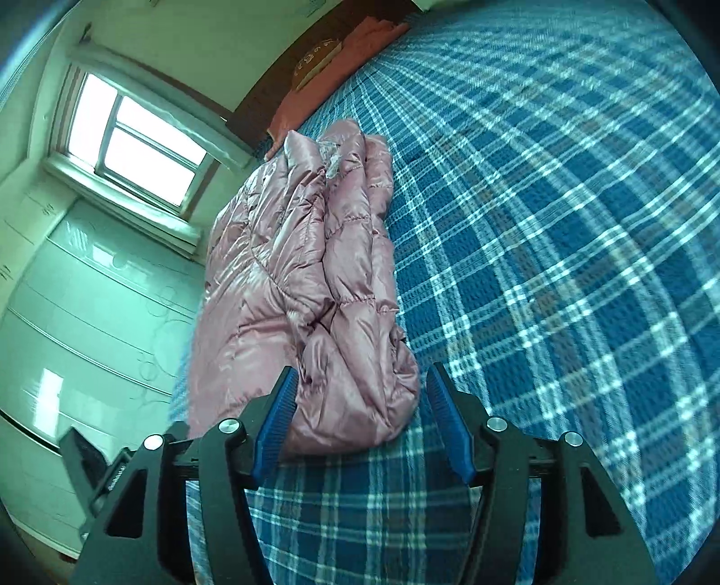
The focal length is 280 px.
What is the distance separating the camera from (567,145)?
124 millimetres

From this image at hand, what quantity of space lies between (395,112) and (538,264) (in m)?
0.333

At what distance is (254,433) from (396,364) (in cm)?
8.6

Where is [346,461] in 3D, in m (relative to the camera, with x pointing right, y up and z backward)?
(-0.011, -0.104, -0.158)

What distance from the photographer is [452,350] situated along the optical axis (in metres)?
0.143

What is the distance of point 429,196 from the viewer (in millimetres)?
207

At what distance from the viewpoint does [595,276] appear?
9.7 centimetres

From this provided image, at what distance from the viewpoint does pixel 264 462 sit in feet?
0.219

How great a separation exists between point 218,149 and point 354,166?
1799mm

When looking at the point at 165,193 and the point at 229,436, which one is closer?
the point at 229,436

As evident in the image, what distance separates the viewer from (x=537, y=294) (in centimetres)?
11.8

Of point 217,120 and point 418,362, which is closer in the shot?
point 418,362

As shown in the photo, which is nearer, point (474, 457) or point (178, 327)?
point (474, 457)

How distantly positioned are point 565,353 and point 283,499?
226mm

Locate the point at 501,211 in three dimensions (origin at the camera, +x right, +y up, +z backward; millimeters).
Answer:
(87, 56, -151)

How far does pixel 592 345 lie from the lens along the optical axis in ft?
0.292

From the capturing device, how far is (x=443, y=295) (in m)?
0.161
